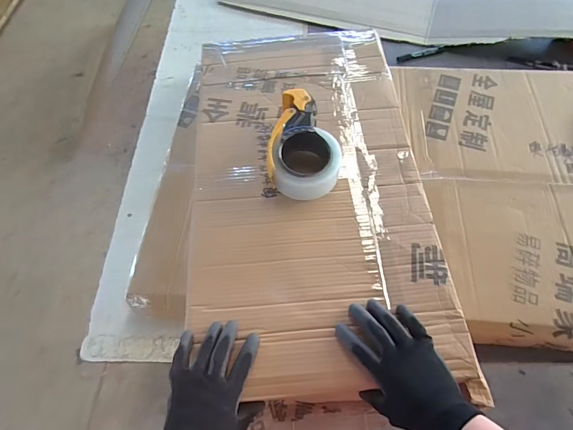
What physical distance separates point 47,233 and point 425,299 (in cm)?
152.8

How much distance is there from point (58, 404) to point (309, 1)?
60.10 inches

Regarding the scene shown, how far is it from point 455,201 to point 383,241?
19.4cm

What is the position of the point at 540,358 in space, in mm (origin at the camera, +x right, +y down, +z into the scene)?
(422, 238, 587)

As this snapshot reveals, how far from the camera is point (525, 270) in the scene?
21.83 inches

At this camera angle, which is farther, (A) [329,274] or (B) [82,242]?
(B) [82,242]

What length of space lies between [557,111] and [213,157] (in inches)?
27.21

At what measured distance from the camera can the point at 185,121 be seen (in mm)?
742

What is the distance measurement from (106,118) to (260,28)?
1.098m

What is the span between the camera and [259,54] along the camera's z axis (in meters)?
0.740

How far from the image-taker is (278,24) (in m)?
1.025

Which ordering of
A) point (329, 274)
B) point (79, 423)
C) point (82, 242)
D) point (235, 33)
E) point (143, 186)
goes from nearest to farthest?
point (329, 274), point (143, 186), point (235, 33), point (79, 423), point (82, 242)

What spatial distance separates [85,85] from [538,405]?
8.050ft

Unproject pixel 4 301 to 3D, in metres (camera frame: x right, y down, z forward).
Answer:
(-1.053, 0.324, 1.317)

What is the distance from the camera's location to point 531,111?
0.718m

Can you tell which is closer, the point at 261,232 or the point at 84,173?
the point at 261,232

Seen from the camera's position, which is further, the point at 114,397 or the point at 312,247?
the point at 114,397

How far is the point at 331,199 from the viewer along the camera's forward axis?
0.556m

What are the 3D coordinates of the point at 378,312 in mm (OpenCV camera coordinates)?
(119, 126, 459)

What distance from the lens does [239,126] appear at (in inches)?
25.23

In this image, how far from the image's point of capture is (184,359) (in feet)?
1.429

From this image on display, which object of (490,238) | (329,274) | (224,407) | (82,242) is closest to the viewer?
(224,407)

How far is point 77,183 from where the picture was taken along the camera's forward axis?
1.581 m
